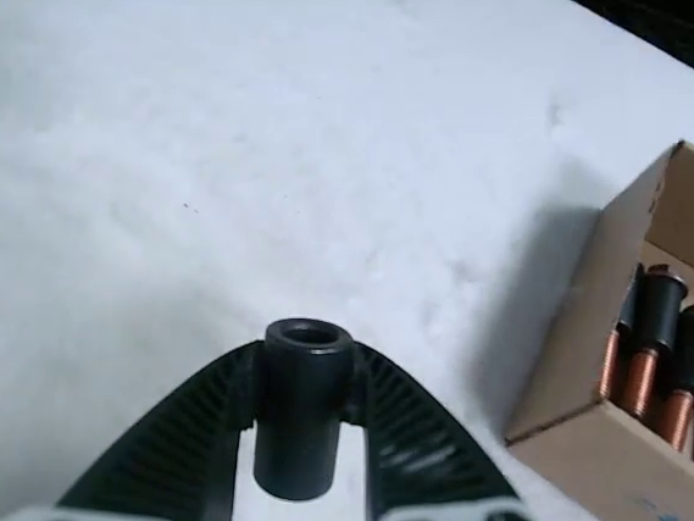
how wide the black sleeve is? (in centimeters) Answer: 1.9 centimeters
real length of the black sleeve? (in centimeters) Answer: 4.2 centimeters
